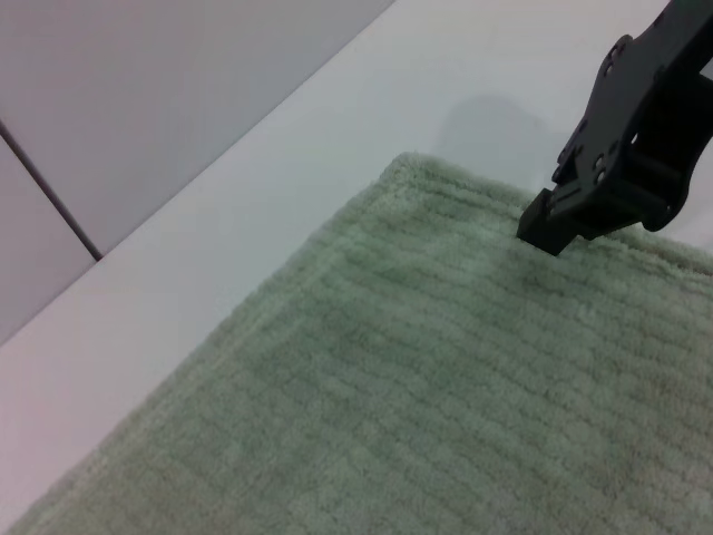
Operator: Find the distance between the pale tiled wall at (134,101) and the camera.
A: 14.1 inches
B: 28.1 inches
Robot: A
Operator: The surface at (462,30) is it farther from camera than the surface at (372,298)?
A: No
B: Yes
Robot: B
Operator: Tell me the distance from the viewpoint to the surface at (602,515).
A: 9.0 inches
B: 14.7 inches
Robot: A
Operator: please estimate depth for the surface at (637,507)
A: 8.9 inches
B: 5.8 inches
Robot: A
Operator: How far away from the viewer does the surface at (195,336) sit?
A: 12.7 inches
B: 9.0 inches
Robot: A
Operator: Say the depth of the surface at (528,20).
A: 10.4 inches
B: 17.2 inches
Robot: B
